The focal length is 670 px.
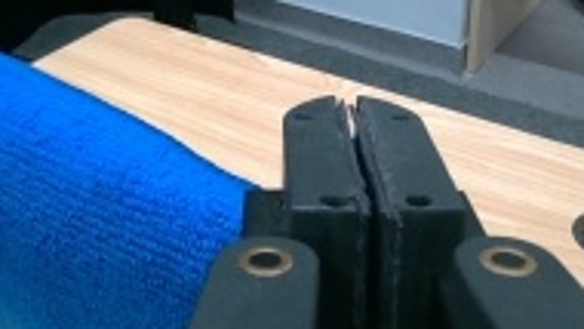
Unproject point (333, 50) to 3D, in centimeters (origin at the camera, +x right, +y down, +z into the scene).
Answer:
(11.6, -32.0, 184.4)

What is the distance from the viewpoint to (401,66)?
1755 mm

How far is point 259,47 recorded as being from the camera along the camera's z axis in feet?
6.13

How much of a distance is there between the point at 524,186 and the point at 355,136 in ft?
1.32

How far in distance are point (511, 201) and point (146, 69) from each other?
369mm

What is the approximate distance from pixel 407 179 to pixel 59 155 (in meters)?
0.07

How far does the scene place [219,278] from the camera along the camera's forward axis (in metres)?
0.07

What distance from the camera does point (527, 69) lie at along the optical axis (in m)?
1.71

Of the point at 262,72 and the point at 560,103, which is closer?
the point at 262,72

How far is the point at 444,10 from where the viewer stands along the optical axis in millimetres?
1659

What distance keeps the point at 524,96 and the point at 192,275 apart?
5.305ft

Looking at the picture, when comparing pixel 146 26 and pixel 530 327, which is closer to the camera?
pixel 530 327

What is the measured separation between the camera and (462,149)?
20.43 inches

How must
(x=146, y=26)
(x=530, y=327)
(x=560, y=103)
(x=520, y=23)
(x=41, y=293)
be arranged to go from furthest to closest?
1. (x=520, y=23)
2. (x=560, y=103)
3. (x=146, y=26)
4. (x=41, y=293)
5. (x=530, y=327)

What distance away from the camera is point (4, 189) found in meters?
0.13

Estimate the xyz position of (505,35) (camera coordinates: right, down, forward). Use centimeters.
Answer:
(59.0, -35.9, 182.4)

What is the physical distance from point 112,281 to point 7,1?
1.75m

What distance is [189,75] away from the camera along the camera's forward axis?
0.64 metres

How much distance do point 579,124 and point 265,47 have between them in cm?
84.2

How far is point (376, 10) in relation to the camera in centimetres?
178.0

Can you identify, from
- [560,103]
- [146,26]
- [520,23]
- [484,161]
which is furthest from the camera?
[520,23]

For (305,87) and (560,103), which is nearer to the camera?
(305,87)

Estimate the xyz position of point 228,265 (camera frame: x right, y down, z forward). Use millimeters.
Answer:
(-7, 10, 70)
